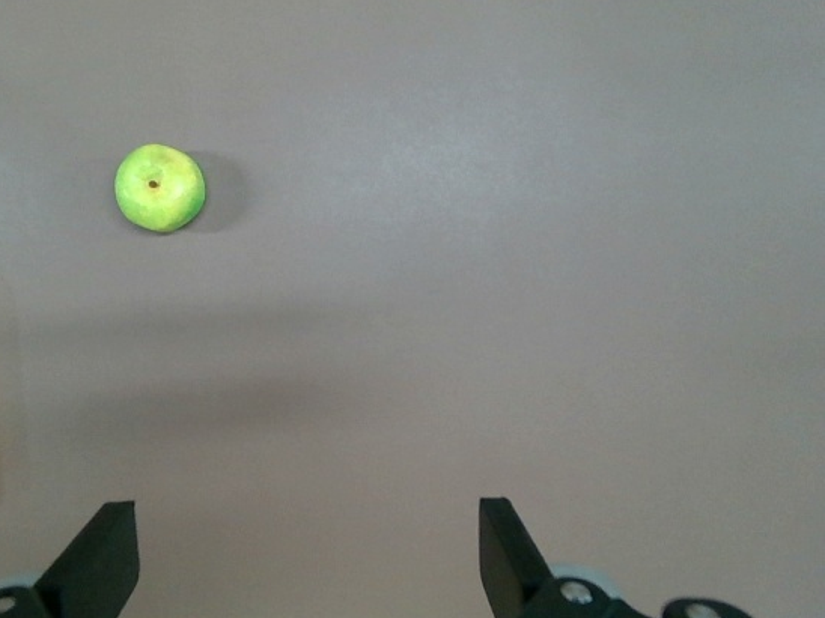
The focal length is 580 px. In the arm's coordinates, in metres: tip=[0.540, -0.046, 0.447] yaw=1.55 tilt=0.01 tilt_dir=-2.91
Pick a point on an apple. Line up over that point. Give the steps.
Apple: at (160, 187)
Where the gripper would land: (333, 310)
Error right in the picture: about -0.154 m
Error up in the picture: about 0.124 m
Picture right, in the arm's axes = (cos(yaw), sin(yaw)) = (cos(1.55), sin(1.55)) = (0.021, 1.000)
Picture up, in the arm's axes = (-sin(yaw), cos(yaw)) = (-1.000, 0.021)
Move = error right * picture right + error up * picture up = -0.154 * (0.021, 1.000) + 0.124 * (-1.000, 0.021) = (-0.127, -0.151) m
New position = tip + move = (0.540, -0.046) + (-0.127, -0.151) = (0.413, -0.197) m
Length of the move = sqrt((-0.127)^2 + (-0.151)^2) = 0.197 m
Lined up before the move (within 0.02 m)? 0.197 >= 0.02, so no
